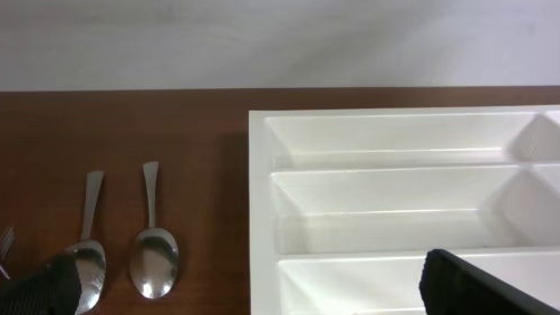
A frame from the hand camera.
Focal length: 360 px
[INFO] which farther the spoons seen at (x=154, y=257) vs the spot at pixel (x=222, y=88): The spot at pixel (x=222, y=88).
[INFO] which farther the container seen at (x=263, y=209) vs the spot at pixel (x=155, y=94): The spot at pixel (x=155, y=94).
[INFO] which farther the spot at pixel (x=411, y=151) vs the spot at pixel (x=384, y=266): The spot at pixel (x=411, y=151).
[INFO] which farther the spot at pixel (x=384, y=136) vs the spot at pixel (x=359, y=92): The spot at pixel (x=359, y=92).
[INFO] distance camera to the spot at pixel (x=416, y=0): 22.0 in.
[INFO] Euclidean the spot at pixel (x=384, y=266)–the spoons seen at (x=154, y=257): 7.0 in.
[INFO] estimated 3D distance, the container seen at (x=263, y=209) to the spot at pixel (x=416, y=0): 17.6 in.
